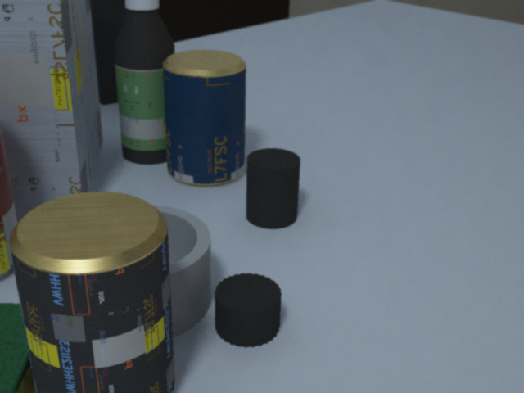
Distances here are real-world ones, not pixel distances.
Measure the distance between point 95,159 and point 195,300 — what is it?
0.258 metres

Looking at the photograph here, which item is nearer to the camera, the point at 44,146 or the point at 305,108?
the point at 44,146

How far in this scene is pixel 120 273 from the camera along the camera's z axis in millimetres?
286

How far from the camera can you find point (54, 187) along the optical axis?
1.693ft

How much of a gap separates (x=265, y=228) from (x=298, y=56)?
0.533 metres

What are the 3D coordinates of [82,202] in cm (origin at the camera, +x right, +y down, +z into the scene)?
(-9.1, 0.3, 32.7)

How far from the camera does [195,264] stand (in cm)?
39.4

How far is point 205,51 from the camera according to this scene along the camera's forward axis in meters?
0.593

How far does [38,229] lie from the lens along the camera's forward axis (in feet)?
0.991

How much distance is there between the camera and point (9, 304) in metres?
0.384

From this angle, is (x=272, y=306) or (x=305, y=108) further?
(x=305, y=108)

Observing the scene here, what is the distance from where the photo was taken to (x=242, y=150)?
59.7 cm

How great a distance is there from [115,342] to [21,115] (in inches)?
9.94

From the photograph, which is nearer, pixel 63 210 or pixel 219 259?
pixel 63 210

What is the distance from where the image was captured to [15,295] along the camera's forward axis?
0.437 meters

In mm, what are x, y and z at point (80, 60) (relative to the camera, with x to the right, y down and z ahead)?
(-152, -114, 540)

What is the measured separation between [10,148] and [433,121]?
0.479 meters
